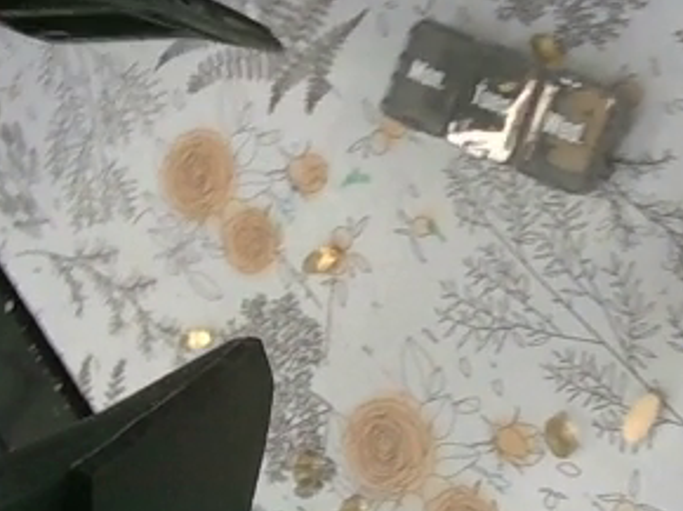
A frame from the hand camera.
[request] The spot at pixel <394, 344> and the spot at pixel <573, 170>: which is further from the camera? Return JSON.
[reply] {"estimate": "spot at pixel <394, 344>"}
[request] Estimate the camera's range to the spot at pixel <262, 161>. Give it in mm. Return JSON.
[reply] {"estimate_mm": 404}
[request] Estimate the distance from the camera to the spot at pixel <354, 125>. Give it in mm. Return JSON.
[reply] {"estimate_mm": 381}
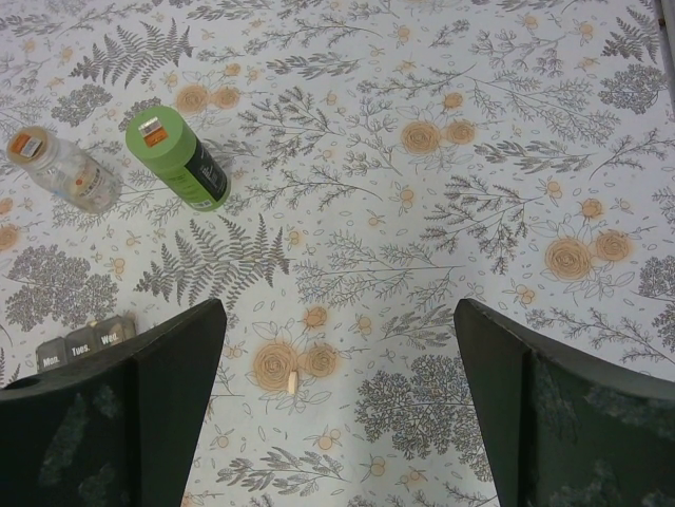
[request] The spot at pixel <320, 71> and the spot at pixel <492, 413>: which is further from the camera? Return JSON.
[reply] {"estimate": "spot at pixel <320, 71>"}
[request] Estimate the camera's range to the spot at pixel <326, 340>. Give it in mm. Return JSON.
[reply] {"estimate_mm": 373}
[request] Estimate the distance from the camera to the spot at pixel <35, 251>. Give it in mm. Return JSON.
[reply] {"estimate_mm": 433}
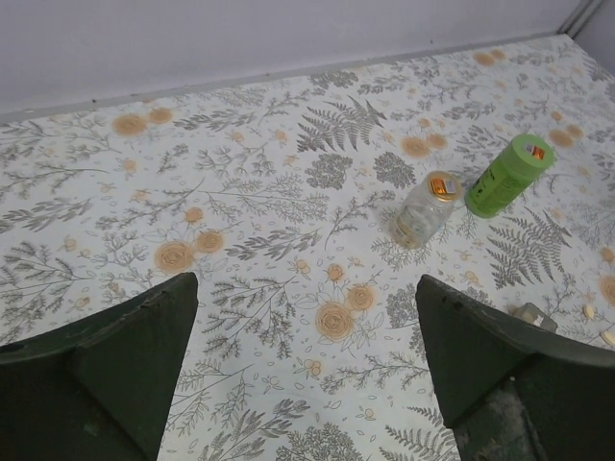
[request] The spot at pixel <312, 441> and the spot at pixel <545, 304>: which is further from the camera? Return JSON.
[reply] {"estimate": "spot at pixel <545, 304>"}
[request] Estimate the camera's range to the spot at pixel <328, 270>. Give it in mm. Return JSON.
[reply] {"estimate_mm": 420}
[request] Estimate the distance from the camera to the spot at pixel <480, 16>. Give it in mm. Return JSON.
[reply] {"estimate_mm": 669}
